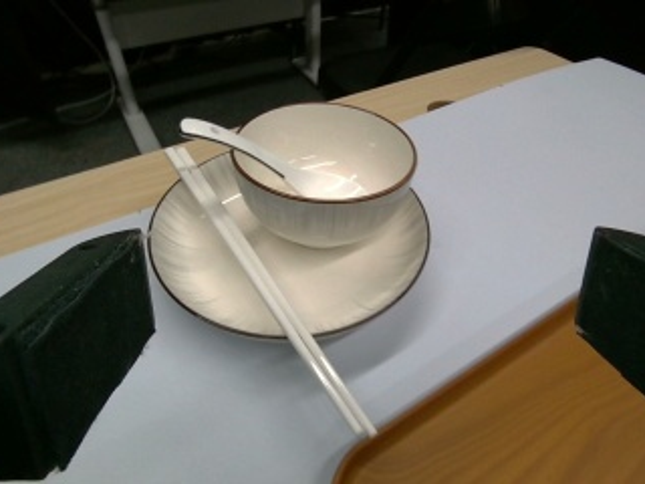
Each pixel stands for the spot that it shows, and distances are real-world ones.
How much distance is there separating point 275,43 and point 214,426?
80.19 inches

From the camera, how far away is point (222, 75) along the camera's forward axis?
176.5cm

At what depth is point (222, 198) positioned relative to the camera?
0.328 m

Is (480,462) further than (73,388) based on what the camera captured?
Yes

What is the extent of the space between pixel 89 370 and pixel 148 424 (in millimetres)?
175

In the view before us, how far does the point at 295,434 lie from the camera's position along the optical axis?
0.724 ft

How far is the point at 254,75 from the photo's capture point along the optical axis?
1.766 metres

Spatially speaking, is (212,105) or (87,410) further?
(212,105)

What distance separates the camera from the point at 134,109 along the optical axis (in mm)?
1534

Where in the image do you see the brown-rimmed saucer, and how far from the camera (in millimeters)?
(200, 273), 283 millimeters

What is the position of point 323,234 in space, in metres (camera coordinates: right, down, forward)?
(0.001, -0.004, 0.260)

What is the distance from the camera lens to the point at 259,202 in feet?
0.838

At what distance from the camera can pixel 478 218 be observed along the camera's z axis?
1.090 feet

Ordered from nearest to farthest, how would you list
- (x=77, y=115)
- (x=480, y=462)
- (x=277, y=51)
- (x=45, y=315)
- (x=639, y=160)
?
1. (x=45, y=315)
2. (x=480, y=462)
3. (x=639, y=160)
4. (x=77, y=115)
5. (x=277, y=51)

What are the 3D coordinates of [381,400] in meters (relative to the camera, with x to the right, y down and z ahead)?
(0.032, 0.085, 0.233)

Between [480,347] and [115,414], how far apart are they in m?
0.204

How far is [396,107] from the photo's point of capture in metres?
0.490

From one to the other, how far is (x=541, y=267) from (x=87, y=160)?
1.446 meters
